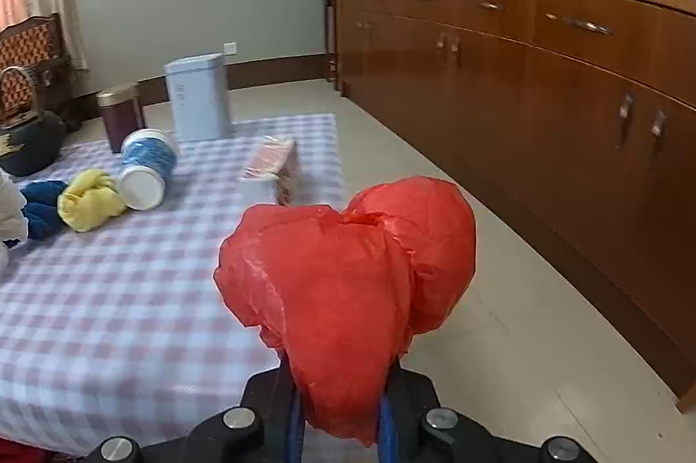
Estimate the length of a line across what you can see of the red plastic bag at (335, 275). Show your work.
Actual size ≈ 7.0 cm
Edge pixels: (242, 219), (426, 331)
Size in pixels = sqrt((426 - 242)^2 + (331 - 219)^2) = 215 px
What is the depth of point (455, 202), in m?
0.135
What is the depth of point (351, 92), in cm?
222.9
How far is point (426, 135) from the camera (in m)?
1.542
